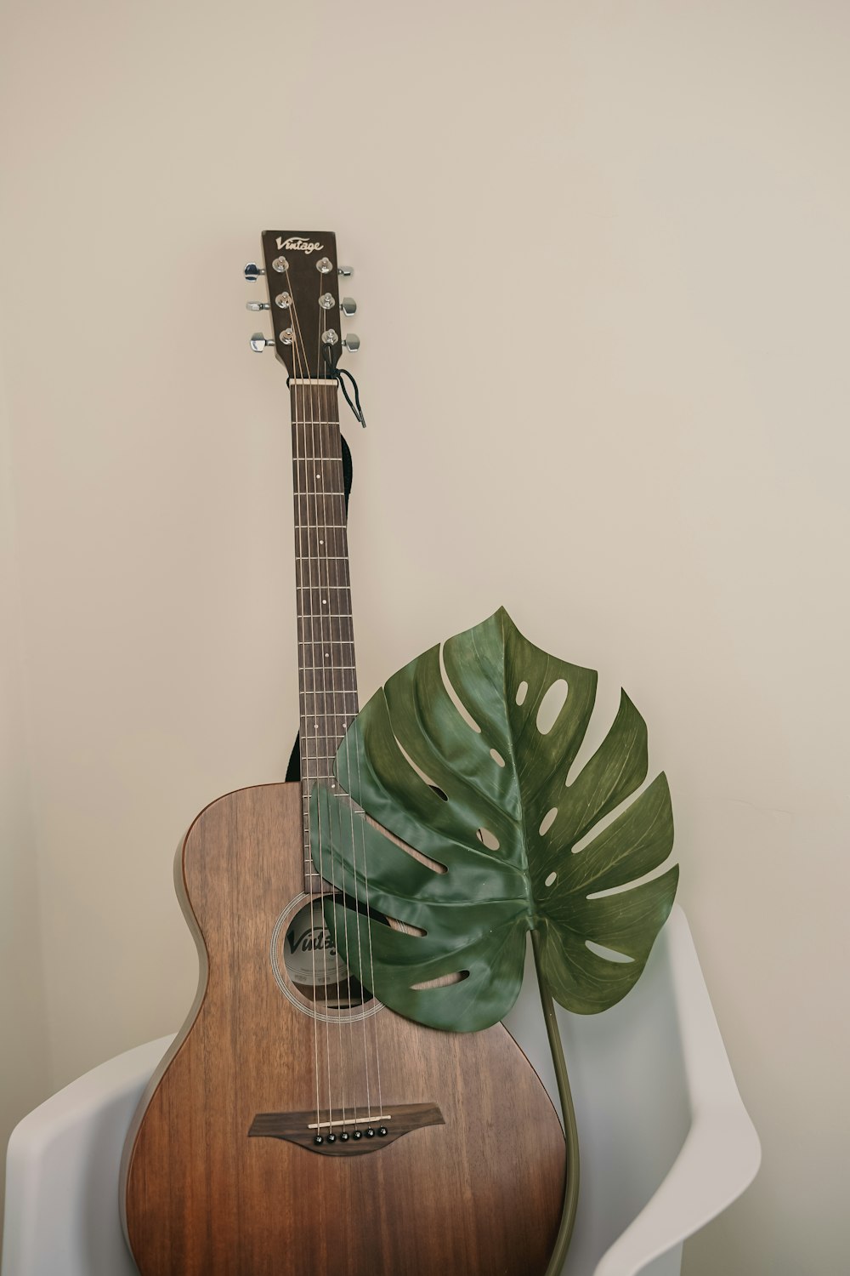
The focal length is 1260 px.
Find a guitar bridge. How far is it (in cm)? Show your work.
Location: (346, 1127)
Edges: (249, 1135), (444, 1122)
Span in pixels = √((444 - 249)² + (1135 - 1122)²) = 195 px
Real span ≈ 16.0 cm
Depth = focal length · real span / span in pixels = 1260 · 16.0 / 195 = 103.4 cm
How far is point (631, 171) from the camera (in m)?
1.312
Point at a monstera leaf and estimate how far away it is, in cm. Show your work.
Location: (492, 834)
Edges: (469, 632), (503, 1015)
Span in pixels = √((503 - 469)² + (1015 - 632)²) = 385 px
Real span ≈ 33.8 cm
Depth = focal length · real span / span in pixels = 1260 · 33.8 / 385 = 110.6 cm
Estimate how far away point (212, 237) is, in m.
1.324
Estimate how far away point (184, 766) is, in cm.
134.0
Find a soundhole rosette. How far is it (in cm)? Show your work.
Location: (329, 967)
Edges: (283, 910), (347, 1022)
Span in pixels = √((347 - 283)² + (1022 - 910)²) = 129 px
Real span ≈ 11.3 cm
Depth = focal length · real span / span in pixels = 1260 · 11.3 / 129 = 110.4 cm
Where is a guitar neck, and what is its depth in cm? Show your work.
Location: (321, 591)
Edges: (318, 384), (321, 890)
Span in pixels = √((321 - 318)² + (890 - 384)²) = 506 px
Real span ≈ 46.8 cm
Depth = focal length · real span / span in pixels = 1260 · 46.8 / 506 = 116.5 cm
